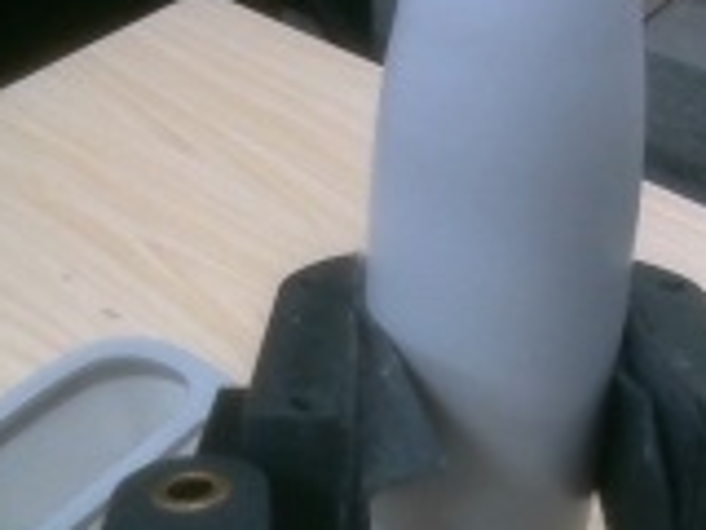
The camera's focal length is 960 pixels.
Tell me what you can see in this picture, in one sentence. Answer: A smooth, pale bluish-grey object stands between two dark gripper fingers above a light wood-grain surface, with a grey-rimmed, rounded tray-like item at the lower left.
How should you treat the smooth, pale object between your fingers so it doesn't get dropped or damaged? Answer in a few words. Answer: Hold it firmly but gently.
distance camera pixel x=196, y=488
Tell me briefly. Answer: 7.0 cm.
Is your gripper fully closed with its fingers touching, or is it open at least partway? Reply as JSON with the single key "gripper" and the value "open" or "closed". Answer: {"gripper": "open"}
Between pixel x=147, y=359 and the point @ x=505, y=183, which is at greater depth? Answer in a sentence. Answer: Pixel x=147, y=359 sits farther back.
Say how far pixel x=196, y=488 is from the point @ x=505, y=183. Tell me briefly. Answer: Looks like 3.4 cm.
